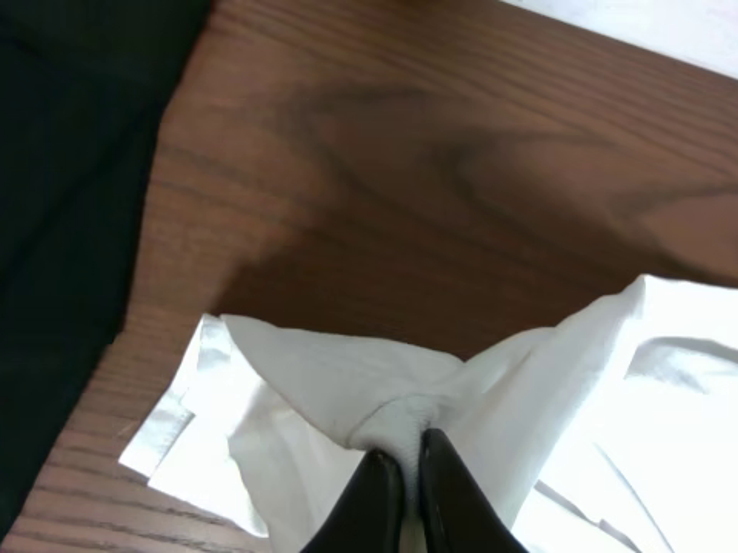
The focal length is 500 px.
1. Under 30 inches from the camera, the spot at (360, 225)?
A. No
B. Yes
B. Yes
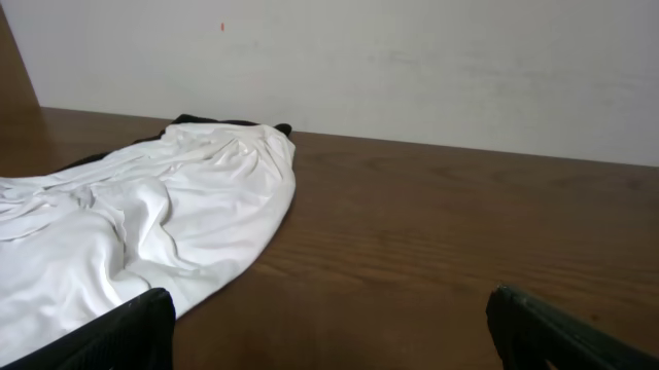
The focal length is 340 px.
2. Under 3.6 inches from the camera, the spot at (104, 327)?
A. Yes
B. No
A. Yes
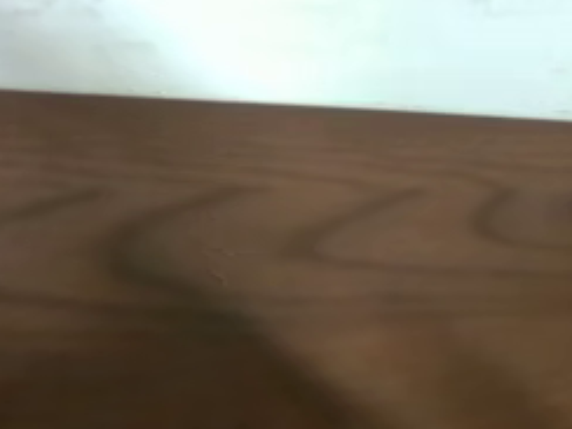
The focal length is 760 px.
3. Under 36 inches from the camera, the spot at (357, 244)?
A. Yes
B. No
A. Yes
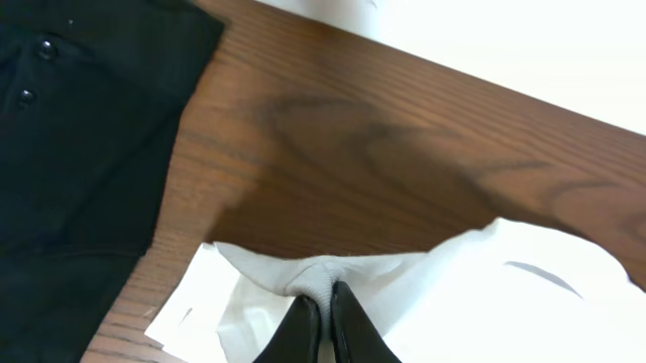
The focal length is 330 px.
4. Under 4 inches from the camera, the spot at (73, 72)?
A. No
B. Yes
A. No
